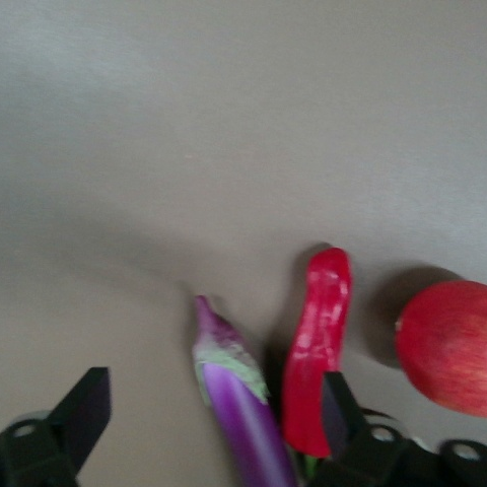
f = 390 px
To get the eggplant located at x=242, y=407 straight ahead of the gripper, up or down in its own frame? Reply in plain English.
Move down.
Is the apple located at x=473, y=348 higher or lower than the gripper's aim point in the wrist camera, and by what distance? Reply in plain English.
Looks like 0.3in up.
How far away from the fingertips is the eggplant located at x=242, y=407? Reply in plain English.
I estimate 3.4in.
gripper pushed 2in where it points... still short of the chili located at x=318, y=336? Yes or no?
yes
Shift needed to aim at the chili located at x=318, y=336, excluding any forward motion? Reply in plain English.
Adjust 2.2in to the right and 0.1in up.
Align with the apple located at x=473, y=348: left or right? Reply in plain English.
My answer: right.
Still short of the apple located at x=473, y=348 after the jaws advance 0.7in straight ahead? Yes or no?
yes
